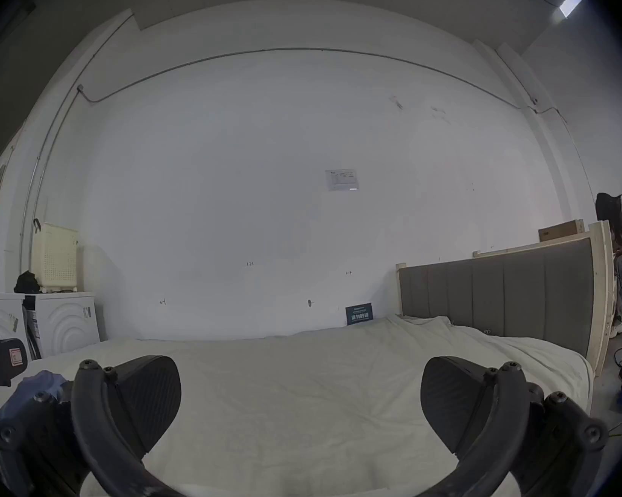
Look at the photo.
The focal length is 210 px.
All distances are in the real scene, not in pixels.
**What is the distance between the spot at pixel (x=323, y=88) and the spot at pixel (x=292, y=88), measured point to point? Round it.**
I'd say 27cm.

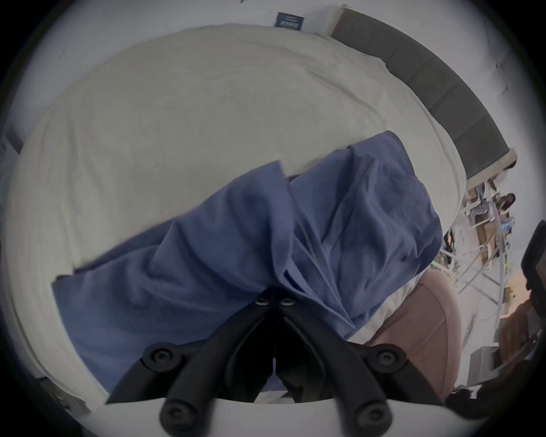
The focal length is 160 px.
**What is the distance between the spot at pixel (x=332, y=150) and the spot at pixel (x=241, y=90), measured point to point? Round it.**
I'd say 16cm.

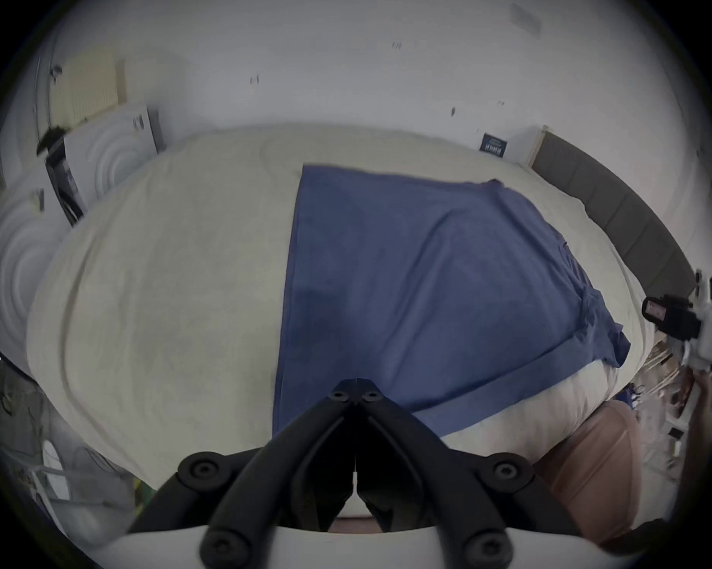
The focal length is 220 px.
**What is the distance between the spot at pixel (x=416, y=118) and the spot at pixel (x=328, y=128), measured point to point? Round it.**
I'd say 57cm.

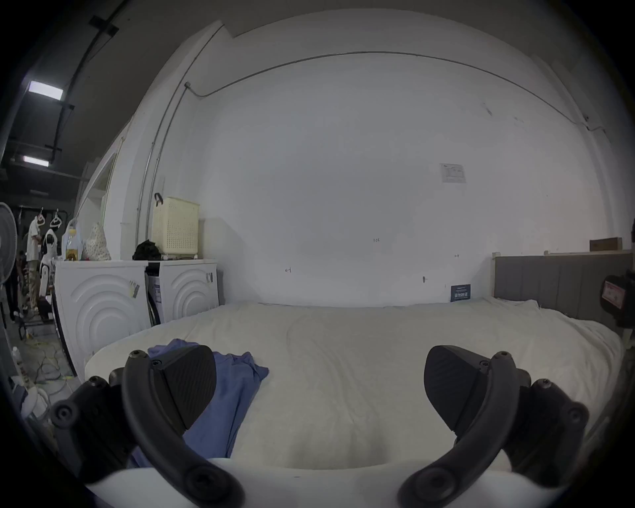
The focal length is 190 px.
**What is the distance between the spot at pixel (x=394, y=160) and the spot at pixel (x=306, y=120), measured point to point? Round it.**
I'd say 84cm.

